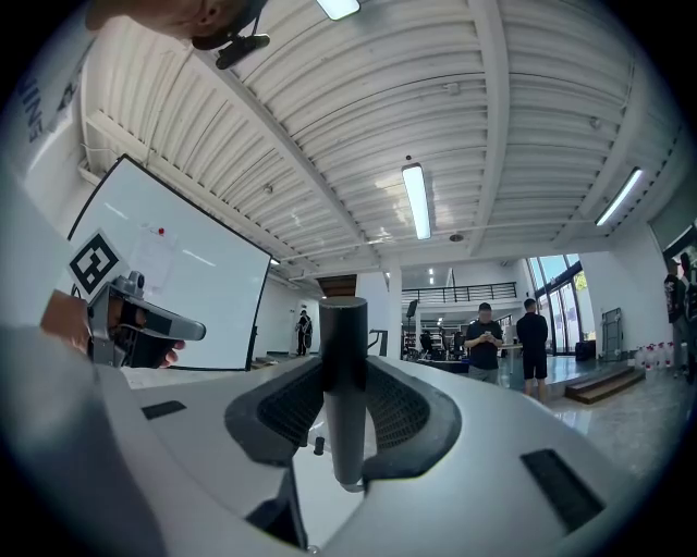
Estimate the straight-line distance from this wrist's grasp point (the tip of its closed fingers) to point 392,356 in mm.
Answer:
3116

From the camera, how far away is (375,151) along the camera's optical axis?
146.0 centimetres

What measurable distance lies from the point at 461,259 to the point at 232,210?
167.83 inches

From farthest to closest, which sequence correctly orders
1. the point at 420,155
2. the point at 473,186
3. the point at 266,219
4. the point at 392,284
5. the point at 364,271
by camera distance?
1. the point at 364,271
2. the point at 392,284
3. the point at 266,219
4. the point at 473,186
5. the point at 420,155

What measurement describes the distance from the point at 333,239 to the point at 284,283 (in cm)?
259.2

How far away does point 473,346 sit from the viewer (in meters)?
1.804

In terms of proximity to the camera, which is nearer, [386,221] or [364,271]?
[386,221]

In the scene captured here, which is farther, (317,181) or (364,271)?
(364,271)

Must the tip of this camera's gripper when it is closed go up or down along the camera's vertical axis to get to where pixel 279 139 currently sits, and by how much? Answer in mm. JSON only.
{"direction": "up", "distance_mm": 1353}

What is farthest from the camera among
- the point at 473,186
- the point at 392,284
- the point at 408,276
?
the point at 408,276

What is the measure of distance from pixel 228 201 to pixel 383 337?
3886mm

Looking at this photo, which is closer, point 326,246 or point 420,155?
point 420,155

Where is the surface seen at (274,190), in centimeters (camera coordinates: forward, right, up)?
(207.4, -102.9, 121.8)

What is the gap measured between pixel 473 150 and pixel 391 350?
314.8cm

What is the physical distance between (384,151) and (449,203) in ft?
3.819

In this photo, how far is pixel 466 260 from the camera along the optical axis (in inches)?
109.31

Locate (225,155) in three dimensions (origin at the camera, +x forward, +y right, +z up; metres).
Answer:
(1.460, -1.484, 1.488)

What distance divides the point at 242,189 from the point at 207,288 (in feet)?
6.365

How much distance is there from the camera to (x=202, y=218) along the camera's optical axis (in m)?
0.807

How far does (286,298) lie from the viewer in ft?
17.148

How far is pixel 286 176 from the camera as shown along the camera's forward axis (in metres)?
1.843

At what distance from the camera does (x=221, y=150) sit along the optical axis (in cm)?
139.4

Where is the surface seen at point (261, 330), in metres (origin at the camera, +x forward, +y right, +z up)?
(4.358, -2.493, -1.564)

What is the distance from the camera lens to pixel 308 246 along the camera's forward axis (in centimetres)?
348.3

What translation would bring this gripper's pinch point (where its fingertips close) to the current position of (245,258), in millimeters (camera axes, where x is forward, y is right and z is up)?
(982, -738, 186)

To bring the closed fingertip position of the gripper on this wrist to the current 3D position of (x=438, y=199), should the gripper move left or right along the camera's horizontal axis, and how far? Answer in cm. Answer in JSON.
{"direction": "right", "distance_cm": 122.0}

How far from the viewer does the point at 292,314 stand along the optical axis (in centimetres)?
530.3
